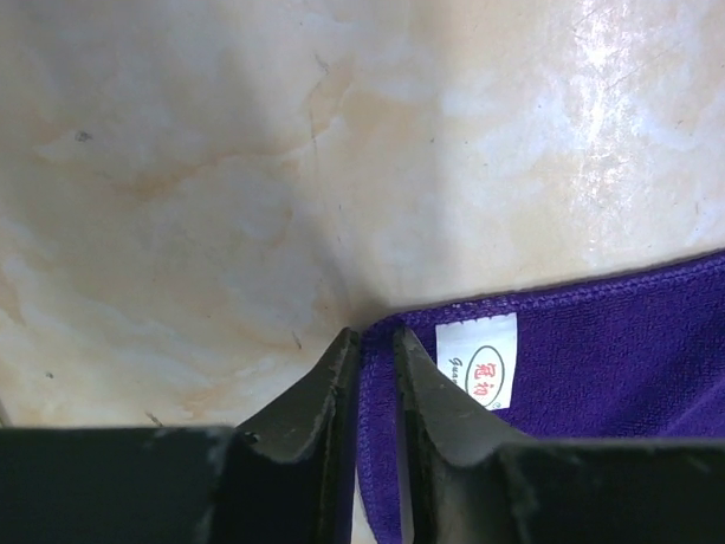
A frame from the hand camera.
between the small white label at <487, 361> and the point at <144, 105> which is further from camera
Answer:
small white label at <487, 361>
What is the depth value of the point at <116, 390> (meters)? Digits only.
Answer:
0.158
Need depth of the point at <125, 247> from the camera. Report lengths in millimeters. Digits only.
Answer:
133
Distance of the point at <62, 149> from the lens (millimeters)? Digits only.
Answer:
120
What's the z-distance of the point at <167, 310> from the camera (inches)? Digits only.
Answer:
5.7
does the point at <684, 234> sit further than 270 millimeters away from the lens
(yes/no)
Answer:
No.
